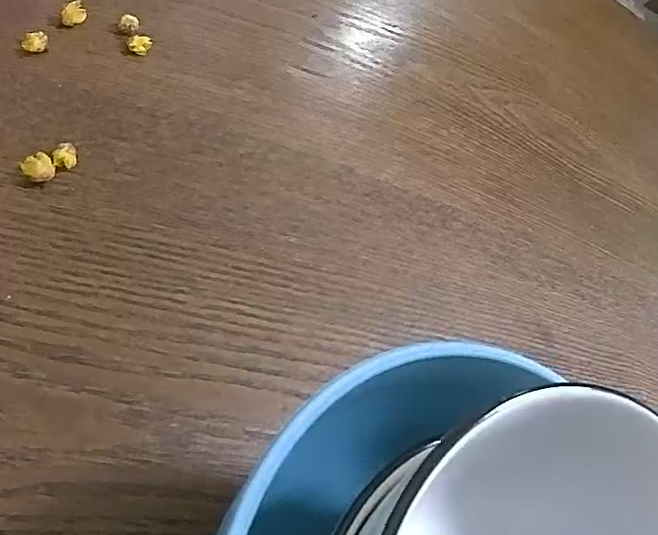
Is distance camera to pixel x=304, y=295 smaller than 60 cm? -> yes
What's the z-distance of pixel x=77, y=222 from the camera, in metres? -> about 0.210 m
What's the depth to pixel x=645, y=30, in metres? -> about 0.687 m
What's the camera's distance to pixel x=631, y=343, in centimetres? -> about 32.9 cm
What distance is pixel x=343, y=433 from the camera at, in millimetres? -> about 139 mm
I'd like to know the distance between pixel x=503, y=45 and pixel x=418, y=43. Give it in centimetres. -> about 9.3 cm
